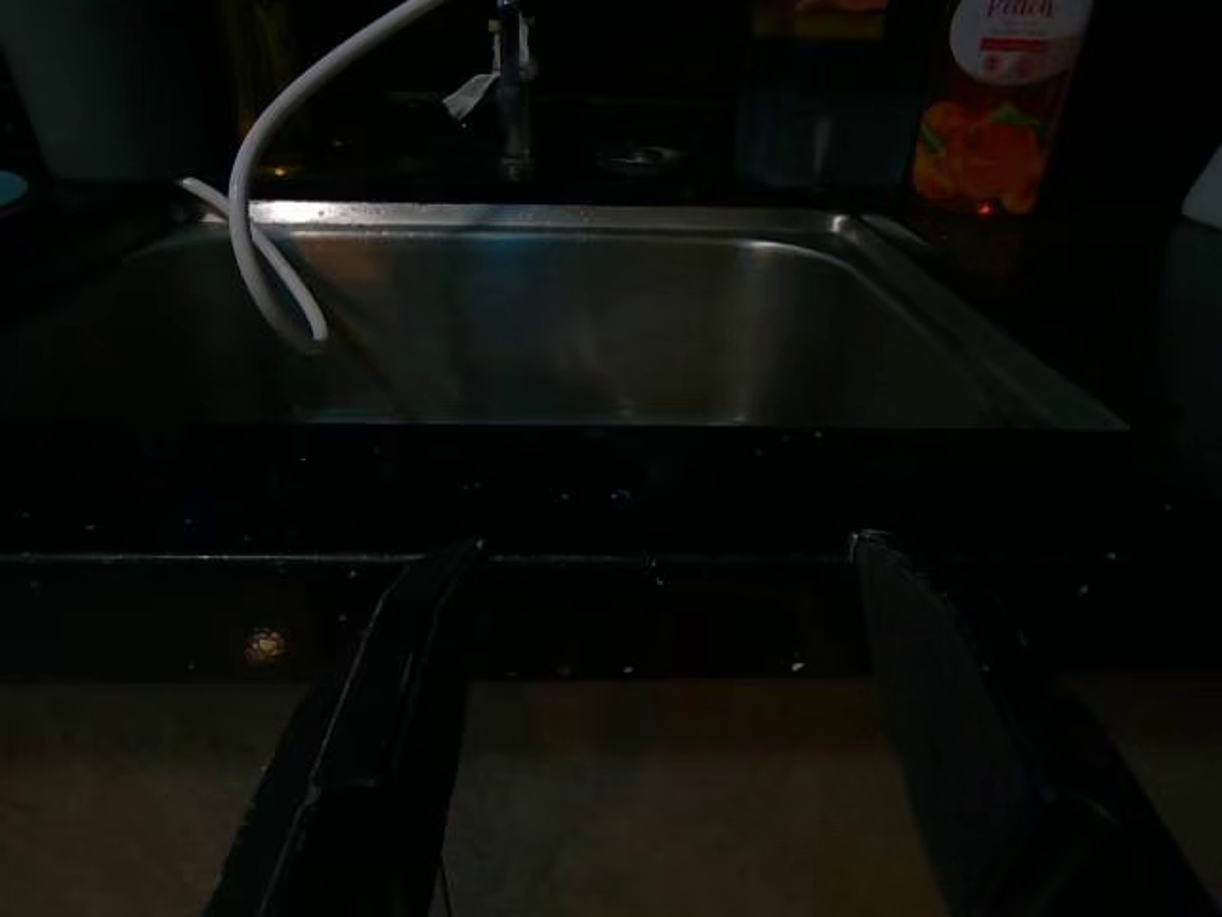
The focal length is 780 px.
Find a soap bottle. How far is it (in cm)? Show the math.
Pixel: (990, 115)
Opposite edges: (938, 81), (1059, 115)
Apparent size = sqrt((1059 - 938)^2 + (115 - 81)^2) = 126 px
Physical size: about 8.2 cm
Distance from the camera = focal length * physical size / apparent size = 780 * 8.2 / 126 = 50.8 cm
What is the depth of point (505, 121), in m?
0.623
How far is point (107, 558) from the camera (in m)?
0.207
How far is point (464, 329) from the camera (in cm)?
65.7
